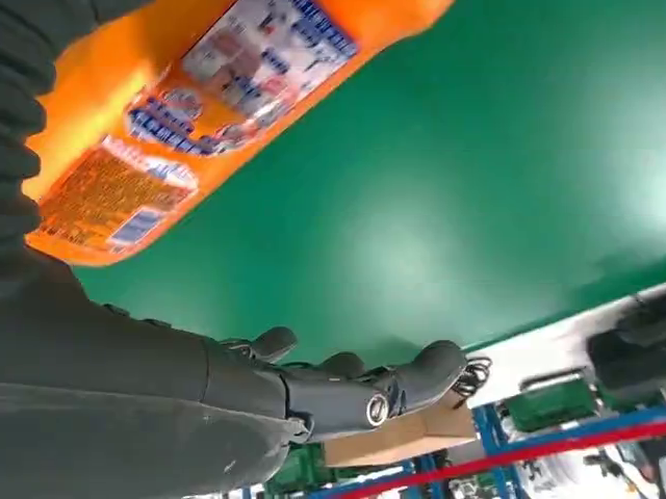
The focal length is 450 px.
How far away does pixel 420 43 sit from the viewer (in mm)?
234

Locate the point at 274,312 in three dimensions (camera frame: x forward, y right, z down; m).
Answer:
(0.480, -0.062, 0.067)

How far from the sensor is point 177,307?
43.2 cm

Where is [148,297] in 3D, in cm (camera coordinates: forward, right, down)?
(40.6, -16.5, 4.3)

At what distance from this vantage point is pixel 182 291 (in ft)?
1.338

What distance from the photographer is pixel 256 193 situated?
0.312 metres

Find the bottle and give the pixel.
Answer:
[209, 94]

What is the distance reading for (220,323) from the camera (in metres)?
0.479

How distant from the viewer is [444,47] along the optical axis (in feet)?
0.784

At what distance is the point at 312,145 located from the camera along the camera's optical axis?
0.282 meters

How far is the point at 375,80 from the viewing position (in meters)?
0.250
